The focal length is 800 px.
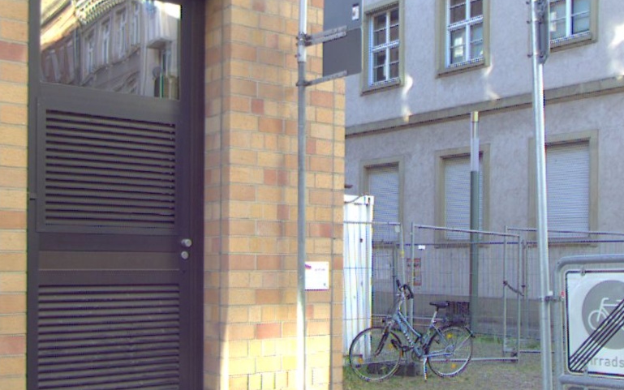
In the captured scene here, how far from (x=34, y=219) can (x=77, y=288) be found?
0.56 meters

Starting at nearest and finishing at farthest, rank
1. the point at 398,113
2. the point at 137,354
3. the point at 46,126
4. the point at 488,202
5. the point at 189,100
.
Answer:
1. the point at 46,126
2. the point at 137,354
3. the point at 189,100
4. the point at 488,202
5. the point at 398,113

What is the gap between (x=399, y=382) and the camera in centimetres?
968

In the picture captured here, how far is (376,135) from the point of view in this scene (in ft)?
73.9

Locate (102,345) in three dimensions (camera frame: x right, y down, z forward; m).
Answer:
(-1.50, 1.03, 5.55)

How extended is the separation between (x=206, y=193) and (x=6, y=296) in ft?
5.76

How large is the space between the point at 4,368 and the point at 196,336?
63.8 inches

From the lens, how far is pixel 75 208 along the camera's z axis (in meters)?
5.54

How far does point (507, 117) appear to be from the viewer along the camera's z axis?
19292mm

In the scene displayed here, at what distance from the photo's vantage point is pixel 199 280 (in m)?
6.09

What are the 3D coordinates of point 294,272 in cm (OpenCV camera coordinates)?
(-15, 57, 608)

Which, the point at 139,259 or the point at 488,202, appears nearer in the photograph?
the point at 139,259

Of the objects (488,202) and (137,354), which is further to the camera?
(488,202)

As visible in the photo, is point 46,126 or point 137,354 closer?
point 46,126

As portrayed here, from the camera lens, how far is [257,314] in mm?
6020

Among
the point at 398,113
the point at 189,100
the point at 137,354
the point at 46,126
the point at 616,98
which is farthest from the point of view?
the point at 398,113

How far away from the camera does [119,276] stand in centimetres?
570

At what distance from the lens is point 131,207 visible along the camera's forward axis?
5768 millimetres

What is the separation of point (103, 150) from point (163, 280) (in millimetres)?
1029

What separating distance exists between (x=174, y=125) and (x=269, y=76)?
814 millimetres

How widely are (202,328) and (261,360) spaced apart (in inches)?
19.9

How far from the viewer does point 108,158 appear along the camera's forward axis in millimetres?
5730

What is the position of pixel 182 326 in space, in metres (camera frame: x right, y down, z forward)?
(-1.01, 0.97, 6.05)
